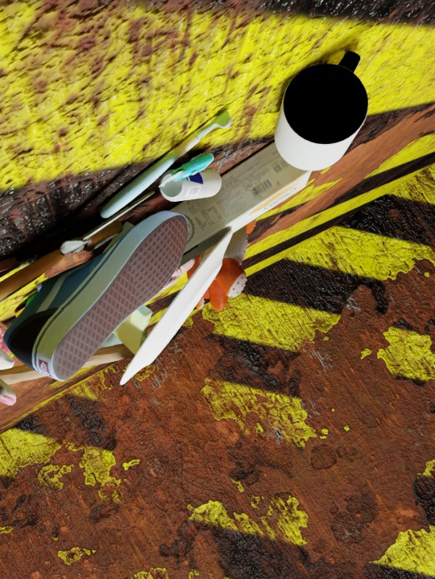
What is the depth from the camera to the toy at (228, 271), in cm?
122.8
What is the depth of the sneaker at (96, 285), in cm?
76.3
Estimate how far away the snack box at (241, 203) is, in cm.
94.8
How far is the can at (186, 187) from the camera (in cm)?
77.5
